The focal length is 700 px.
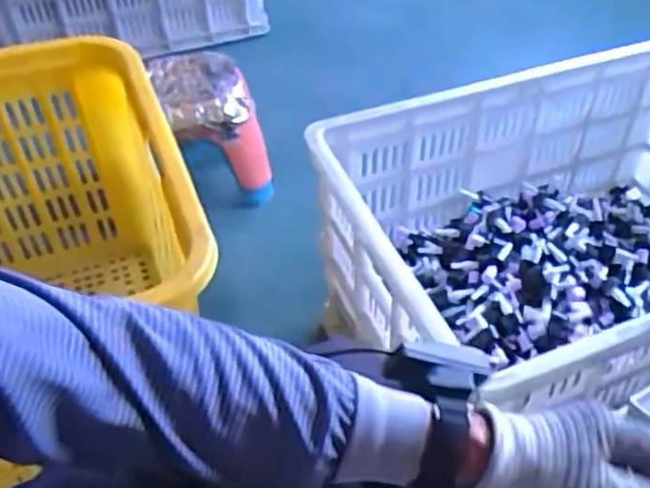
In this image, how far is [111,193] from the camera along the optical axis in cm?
134.5

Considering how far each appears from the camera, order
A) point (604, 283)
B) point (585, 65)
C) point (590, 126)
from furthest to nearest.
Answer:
point (590, 126) > point (585, 65) > point (604, 283)

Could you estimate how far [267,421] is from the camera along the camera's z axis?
0.420 m

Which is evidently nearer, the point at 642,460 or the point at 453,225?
the point at 642,460

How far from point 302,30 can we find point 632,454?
1890mm

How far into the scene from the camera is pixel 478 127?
44.06 inches

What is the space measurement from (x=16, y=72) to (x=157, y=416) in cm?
93.0

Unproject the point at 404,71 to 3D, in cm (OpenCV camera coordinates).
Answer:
(27.6, -58.8, 240.4)

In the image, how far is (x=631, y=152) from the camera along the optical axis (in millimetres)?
1292

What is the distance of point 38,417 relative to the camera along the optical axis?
356mm

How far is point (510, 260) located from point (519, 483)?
64.0 centimetres

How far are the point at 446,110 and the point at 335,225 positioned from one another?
24.7cm

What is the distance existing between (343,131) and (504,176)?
13.63 inches

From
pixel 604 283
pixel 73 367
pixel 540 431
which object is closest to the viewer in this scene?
pixel 73 367

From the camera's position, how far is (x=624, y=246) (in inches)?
43.94

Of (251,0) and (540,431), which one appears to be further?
(251,0)

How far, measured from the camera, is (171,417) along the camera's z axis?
405mm

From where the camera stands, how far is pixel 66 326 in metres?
0.384

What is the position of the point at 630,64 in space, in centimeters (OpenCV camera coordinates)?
(51.8, -30.5, 115.1)

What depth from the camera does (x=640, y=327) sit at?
69.3 cm

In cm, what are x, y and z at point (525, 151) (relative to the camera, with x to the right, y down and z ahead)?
(34.5, -15.8, 118.2)

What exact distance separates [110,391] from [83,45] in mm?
893

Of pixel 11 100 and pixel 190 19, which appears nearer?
pixel 11 100
